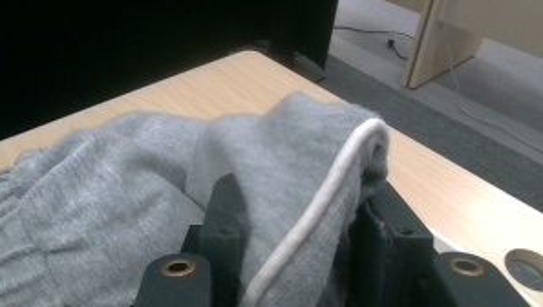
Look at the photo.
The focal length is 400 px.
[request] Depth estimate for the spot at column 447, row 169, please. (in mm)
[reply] About 492 millimetres.
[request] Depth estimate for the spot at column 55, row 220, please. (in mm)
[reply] About 114 millimetres.
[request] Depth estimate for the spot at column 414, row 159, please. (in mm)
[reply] About 505 millimetres.
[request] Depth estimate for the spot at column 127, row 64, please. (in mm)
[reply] About 1034 millimetres.
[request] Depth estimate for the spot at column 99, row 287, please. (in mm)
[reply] About 106 millimetres.
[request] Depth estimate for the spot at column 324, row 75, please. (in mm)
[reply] About 1855 millimetres.
